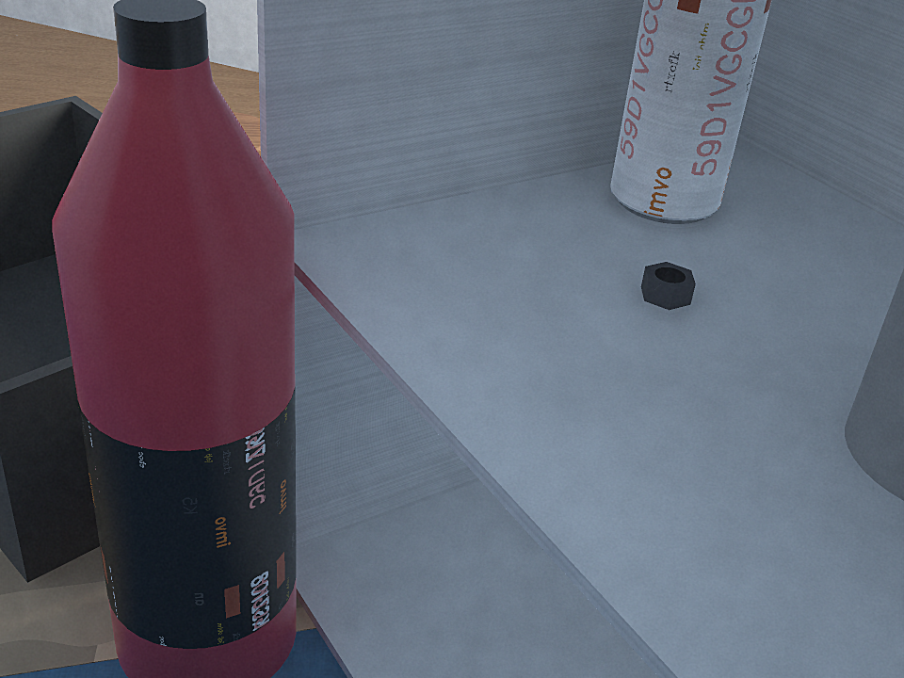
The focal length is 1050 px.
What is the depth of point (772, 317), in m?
0.43
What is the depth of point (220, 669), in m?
0.48
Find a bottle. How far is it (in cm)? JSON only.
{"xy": [184, 361], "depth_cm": 37.8}
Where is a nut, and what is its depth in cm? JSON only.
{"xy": [668, 285], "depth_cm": 42.1}
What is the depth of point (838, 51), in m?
0.51
